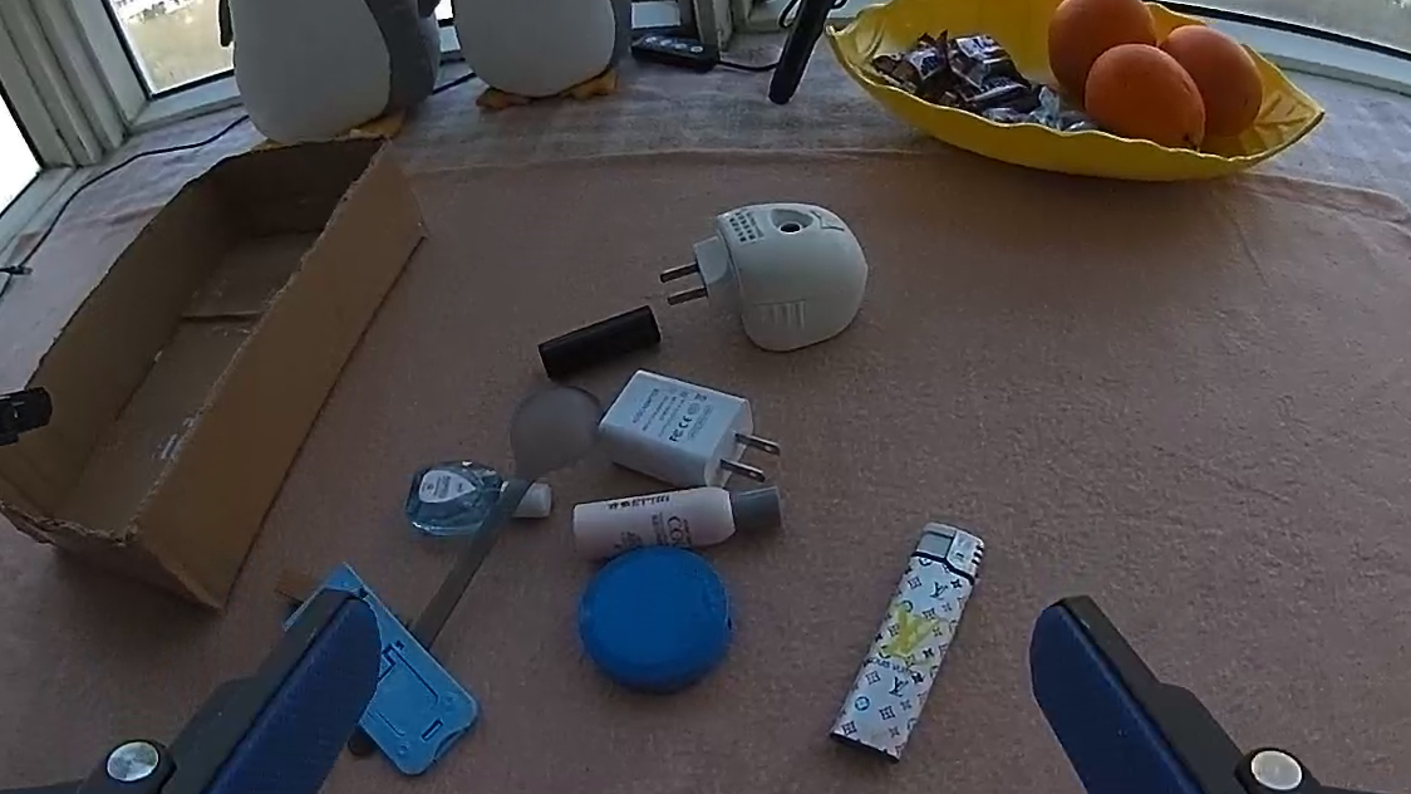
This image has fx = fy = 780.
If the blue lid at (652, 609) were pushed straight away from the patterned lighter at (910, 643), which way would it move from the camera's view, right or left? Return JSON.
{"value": "left"}
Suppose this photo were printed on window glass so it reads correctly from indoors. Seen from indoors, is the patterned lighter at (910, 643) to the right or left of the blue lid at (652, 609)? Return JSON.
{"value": "right"}
